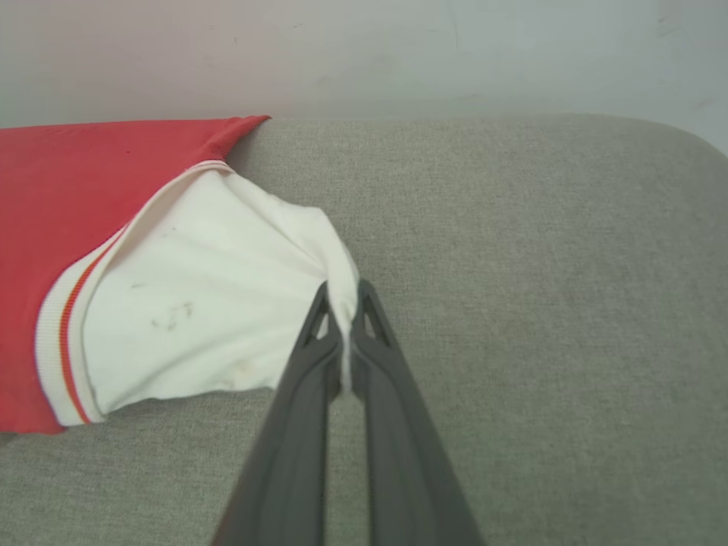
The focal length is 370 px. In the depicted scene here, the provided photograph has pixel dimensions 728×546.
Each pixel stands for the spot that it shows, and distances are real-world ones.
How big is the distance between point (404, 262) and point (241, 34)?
0.321m

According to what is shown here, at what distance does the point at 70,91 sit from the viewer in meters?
0.406

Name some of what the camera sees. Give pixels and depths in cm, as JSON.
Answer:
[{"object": "pale wall", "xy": [343, 52], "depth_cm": 38.7}]

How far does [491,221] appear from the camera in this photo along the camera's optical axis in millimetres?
224

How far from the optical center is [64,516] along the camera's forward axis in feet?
0.466

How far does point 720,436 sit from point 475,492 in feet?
0.395

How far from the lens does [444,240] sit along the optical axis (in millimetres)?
215

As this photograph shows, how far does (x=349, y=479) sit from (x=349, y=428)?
20mm

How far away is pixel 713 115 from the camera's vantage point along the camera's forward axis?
469 millimetres

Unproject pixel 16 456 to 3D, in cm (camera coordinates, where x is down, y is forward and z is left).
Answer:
(8.4, 15.1, 15.7)

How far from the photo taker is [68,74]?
388 mm

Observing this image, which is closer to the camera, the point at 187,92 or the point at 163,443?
the point at 163,443

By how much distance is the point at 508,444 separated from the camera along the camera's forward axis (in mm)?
165

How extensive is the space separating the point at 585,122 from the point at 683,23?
222 mm

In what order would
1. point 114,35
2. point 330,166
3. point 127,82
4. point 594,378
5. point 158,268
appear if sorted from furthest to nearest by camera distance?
1. point 127,82
2. point 114,35
3. point 330,166
4. point 594,378
5. point 158,268

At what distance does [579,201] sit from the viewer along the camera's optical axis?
23.6 cm

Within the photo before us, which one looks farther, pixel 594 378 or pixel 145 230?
pixel 594 378

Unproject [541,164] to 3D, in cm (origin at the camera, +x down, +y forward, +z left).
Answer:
(-7.3, 25.4, -11.9)
